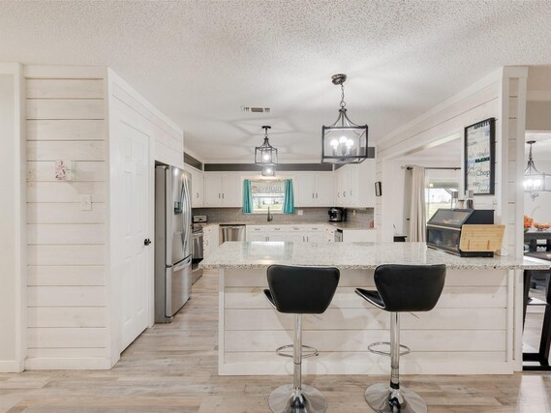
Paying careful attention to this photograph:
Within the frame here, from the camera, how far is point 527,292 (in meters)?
2.46

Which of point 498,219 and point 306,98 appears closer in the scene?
point 498,219

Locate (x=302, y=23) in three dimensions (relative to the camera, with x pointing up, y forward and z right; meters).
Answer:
(1.07, 1.80, 0.16)

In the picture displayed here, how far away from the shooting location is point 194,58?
222 cm

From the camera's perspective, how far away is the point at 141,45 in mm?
2058

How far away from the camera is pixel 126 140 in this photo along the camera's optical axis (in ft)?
9.06

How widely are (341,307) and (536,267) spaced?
1353 mm

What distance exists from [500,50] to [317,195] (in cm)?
505

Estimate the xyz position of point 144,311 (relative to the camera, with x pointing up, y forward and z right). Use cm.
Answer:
(-109, 318, -136)

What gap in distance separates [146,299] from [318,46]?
287 centimetres

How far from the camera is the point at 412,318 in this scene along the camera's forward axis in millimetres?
2406

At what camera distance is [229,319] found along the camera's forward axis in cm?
235

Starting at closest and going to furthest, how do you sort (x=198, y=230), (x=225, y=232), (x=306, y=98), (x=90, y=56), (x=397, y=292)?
(x=397, y=292)
(x=90, y=56)
(x=306, y=98)
(x=198, y=230)
(x=225, y=232)

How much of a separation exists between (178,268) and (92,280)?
122cm

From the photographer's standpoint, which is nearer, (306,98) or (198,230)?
(306,98)

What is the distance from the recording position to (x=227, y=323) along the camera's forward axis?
7.71 feet

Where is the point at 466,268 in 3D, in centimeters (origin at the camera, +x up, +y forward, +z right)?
(-41, 205, 127)

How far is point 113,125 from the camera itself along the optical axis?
2491mm

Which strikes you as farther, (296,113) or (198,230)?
(198,230)

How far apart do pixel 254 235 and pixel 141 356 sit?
4.13 metres

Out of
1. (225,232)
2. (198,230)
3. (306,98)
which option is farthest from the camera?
(225,232)

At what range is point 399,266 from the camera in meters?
1.75

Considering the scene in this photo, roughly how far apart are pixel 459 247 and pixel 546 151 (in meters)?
5.33
